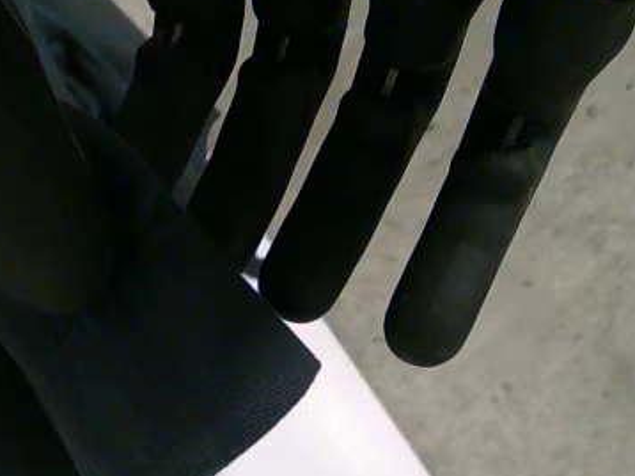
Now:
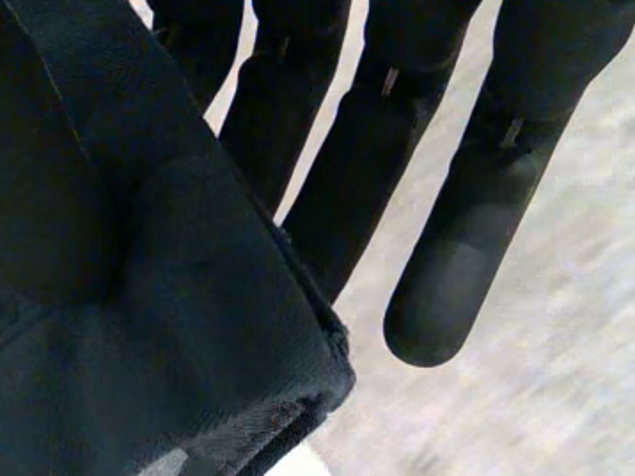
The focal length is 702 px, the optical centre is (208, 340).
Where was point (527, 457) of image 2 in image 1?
[534, 301]
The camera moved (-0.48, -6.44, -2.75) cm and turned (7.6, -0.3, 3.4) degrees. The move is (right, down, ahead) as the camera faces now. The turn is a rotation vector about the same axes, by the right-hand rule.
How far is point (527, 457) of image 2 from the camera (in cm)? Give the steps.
In image 1: (534, 301)
Lens distortion: small
Without the rotation = (534, 301) rotated by (-7.6, 0.3, -3.4) degrees = (538, 375)
Parallax in y = 375 - 457 = -82 px
Pixels from centre = 375 - 340 = 35 px
Depth = (focal length × move down - pixels from centre × move ahead) / parallax = (702 × (-6.44) - 35 × (-2.75)) / (-82) = (-4520.88 - (-96.25)) / (-82) = -4424.63 / (-82) = 54.0 cm
